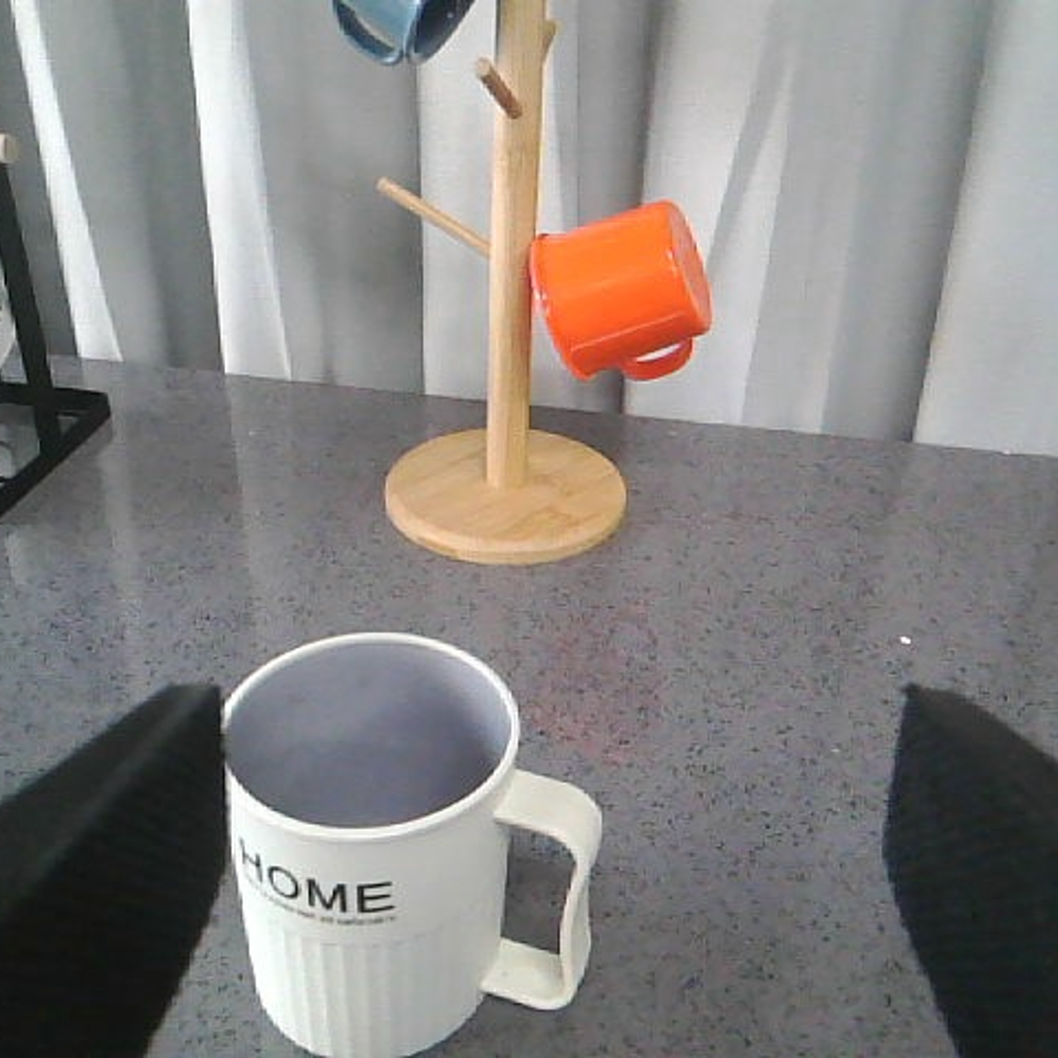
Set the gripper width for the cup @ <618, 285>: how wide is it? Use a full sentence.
To grasp the cup @ <618, 285>, the gripper must open about 8.2 centimeters.

